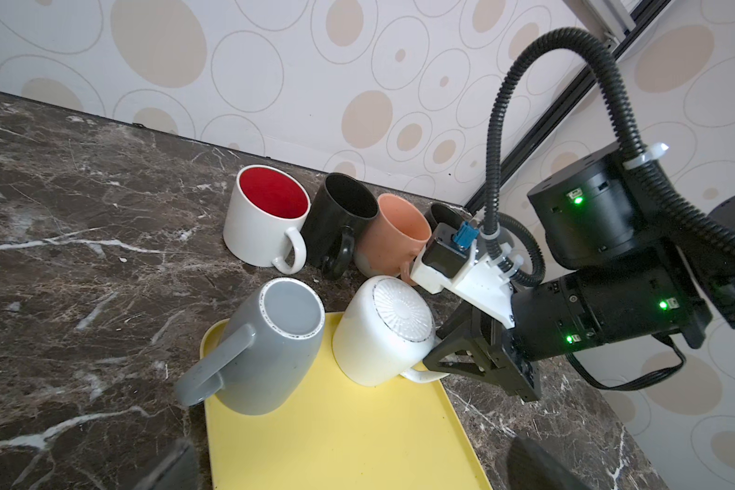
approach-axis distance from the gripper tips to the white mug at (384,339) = 0.181 meters
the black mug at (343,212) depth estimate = 0.369 meters
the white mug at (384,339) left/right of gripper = Right
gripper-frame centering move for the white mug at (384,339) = Right 0.032 meters / down 0.092 meters
